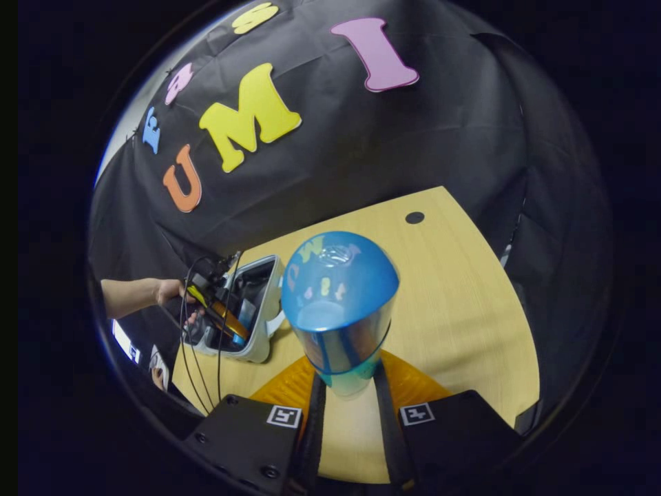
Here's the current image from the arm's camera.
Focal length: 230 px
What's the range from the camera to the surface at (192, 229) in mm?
Close to 942 mm.
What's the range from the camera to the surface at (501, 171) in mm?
Close to 618 mm.
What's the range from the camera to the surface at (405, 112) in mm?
Close to 552 mm.
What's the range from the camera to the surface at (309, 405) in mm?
Close to 76 mm.
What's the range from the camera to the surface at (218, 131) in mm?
Close to 633 mm.
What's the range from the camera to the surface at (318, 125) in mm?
Close to 610 mm.
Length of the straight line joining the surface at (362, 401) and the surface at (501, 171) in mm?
Somewhere around 915 mm.
